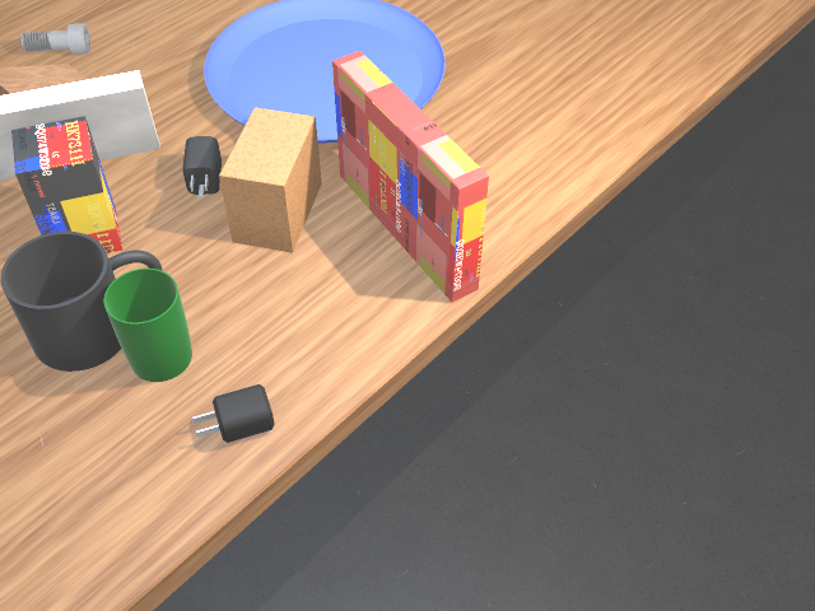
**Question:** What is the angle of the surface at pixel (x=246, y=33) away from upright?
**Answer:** Approx. 59°.

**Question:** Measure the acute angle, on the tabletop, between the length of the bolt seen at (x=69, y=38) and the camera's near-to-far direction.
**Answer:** Approx. 84°.

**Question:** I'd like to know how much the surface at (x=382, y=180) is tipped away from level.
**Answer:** Approx. 90°.

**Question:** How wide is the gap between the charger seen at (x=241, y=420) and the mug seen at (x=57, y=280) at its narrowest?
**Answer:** Approx. 4 inches.

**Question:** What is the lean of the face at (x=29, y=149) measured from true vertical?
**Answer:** Approx. 90°.

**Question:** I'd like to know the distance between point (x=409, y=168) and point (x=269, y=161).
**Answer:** Approx. 5 inches.

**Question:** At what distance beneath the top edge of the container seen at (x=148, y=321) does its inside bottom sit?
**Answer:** Approx. 3 inches.

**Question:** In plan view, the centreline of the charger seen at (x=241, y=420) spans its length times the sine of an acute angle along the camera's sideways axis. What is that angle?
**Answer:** Approx. 70°.

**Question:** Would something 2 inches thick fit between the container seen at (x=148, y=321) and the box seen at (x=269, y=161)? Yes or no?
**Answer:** Yes.

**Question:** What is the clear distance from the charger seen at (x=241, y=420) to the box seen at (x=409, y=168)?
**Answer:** Approx. 7 inches.

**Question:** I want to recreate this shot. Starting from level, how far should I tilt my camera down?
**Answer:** Approx. 50°.

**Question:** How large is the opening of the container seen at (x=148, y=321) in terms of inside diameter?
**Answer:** Approx. 2 inches.

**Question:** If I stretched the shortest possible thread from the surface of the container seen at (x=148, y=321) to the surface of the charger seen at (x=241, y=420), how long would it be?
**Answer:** Approx. 2 inches.

